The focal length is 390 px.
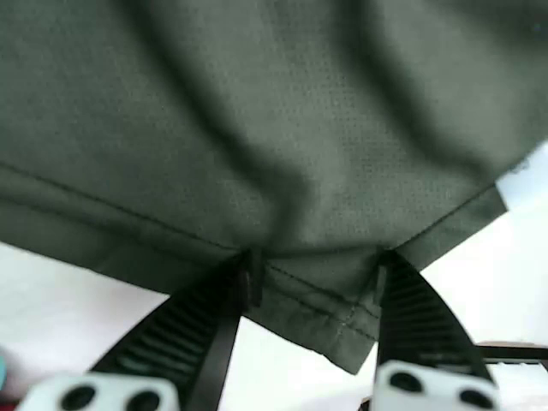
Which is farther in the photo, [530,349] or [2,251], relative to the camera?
[530,349]

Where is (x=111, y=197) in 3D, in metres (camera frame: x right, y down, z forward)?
(-0.044, -0.002, 0.104)

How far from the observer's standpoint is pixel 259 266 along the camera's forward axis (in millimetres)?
126

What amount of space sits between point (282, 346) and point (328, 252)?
5.8cm

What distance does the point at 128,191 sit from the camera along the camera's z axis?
10.4cm

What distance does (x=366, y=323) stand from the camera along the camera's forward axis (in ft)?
0.476

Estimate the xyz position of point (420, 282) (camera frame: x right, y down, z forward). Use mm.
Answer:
(42, 22, 110)

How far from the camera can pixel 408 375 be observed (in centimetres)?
7.8

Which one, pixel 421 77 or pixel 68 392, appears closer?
pixel 68 392

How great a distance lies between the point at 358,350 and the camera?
0.484 feet

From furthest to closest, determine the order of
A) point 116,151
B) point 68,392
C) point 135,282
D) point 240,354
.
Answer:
point 240,354, point 135,282, point 116,151, point 68,392

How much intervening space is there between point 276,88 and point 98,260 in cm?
7.1

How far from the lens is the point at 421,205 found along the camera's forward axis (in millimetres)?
123

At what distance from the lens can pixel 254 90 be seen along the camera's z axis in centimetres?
9.2

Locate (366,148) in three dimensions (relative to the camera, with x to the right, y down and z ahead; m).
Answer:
(0.026, -0.016, 0.108)

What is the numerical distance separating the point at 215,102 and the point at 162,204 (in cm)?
3.4

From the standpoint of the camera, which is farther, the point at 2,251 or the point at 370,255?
the point at 370,255

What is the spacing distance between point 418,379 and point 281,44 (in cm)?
7.7

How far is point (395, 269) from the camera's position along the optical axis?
0.389 feet

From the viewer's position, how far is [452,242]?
0.429 ft

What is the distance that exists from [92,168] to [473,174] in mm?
110

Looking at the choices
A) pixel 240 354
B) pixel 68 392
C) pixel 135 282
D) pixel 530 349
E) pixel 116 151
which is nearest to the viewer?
pixel 68 392
